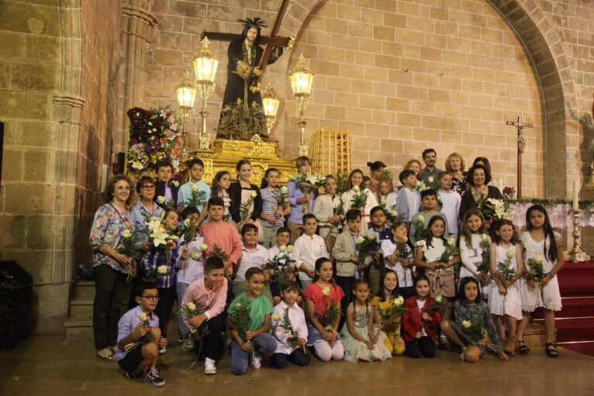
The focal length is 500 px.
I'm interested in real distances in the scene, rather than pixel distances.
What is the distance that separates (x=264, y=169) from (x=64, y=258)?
3.62 metres

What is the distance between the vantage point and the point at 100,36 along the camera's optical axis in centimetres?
708

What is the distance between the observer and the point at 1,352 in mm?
4816

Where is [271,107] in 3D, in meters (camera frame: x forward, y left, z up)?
(9.48, 0.48, 1.72)

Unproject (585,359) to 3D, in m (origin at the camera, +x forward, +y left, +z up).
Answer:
(5.29, -3.05, -1.71)

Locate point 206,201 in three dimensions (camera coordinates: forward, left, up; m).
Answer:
(6.11, 1.10, -0.04)

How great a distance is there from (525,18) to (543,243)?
29.6 ft

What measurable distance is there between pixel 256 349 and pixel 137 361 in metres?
1.11

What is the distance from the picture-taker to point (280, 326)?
4895 millimetres

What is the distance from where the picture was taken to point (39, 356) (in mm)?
4770

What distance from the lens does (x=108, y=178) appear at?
321 inches

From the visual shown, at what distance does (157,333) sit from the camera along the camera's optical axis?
4172 mm

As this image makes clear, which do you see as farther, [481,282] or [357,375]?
[481,282]

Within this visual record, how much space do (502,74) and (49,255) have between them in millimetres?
11577

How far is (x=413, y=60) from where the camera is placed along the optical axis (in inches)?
480

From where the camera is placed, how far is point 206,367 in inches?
174

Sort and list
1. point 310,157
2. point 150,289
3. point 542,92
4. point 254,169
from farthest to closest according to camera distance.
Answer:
point 542,92
point 310,157
point 254,169
point 150,289

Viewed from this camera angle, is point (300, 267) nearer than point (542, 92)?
Yes

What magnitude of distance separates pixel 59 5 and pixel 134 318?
3727mm

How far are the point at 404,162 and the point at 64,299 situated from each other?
8.40 m

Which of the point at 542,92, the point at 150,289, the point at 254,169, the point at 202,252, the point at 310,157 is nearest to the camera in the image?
the point at 150,289

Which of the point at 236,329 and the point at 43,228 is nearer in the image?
the point at 236,329

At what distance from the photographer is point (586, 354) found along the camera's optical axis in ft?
19.6
